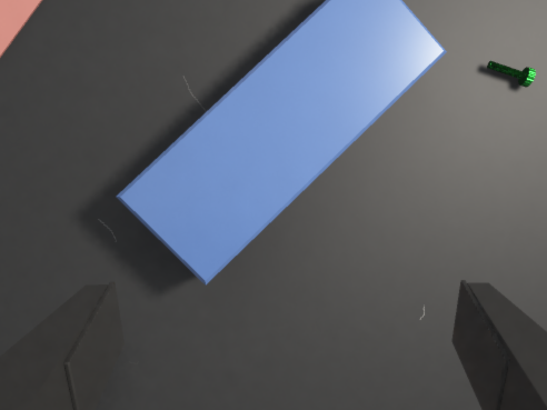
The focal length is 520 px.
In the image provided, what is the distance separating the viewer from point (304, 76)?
218 mm

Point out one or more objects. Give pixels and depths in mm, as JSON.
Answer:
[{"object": "block", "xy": [282, 123], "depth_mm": 219}, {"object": "bolt", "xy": [521, 76], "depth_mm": 255}]

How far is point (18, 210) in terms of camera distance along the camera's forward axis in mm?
247

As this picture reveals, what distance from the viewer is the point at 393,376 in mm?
265

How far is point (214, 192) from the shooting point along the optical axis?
0.717 ft

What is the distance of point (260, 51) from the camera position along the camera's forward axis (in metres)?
0.25

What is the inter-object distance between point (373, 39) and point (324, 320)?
136mm

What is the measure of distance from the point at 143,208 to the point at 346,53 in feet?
0.35

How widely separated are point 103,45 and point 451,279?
8.05 inches

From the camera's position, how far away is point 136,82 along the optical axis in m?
0.25

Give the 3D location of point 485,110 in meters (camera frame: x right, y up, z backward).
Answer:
(0.108, 0.048, -0.261)

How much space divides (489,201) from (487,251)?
2.6cm

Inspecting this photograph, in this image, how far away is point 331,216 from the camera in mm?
258

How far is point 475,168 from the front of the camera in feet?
0.86

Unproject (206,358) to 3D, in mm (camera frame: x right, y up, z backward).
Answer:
(-32, -74, -258)
